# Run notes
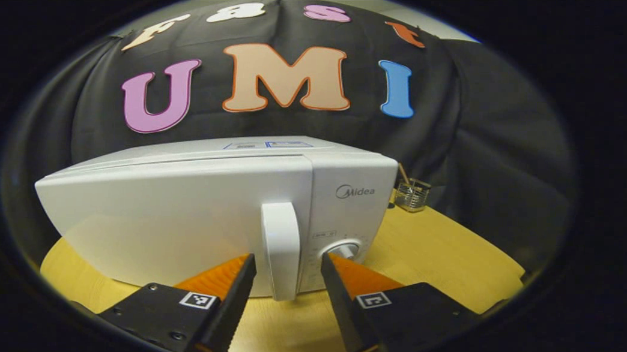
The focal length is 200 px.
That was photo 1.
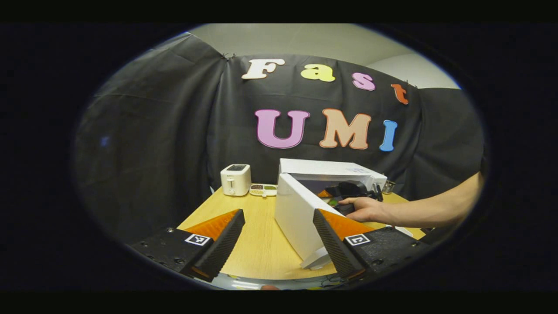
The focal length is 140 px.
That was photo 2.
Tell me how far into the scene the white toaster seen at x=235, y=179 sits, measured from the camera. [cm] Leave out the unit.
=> 65.4
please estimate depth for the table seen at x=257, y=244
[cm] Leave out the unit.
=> 35.9
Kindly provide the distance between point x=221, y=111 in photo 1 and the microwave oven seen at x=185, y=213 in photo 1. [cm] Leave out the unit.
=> 44.1
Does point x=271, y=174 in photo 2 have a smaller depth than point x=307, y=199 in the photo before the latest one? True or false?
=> false
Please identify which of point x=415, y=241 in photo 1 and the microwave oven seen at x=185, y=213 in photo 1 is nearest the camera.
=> microwave oven seen at x=185, y=213 in photo 1
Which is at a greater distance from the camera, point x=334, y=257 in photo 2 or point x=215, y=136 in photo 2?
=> point x=215, y=136 in photo 2
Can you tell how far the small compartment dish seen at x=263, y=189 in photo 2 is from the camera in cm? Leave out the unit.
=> 79.1
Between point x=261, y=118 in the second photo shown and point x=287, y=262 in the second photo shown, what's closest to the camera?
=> point x=287, y=262 in the second photo shown
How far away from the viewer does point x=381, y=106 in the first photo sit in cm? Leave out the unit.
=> 57.8
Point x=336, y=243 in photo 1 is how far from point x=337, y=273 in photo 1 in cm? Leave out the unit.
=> 6.1
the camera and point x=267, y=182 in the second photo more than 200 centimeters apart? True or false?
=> false
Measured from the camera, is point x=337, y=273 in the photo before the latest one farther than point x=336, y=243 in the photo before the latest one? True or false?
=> false
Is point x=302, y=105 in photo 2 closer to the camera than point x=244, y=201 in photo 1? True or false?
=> false
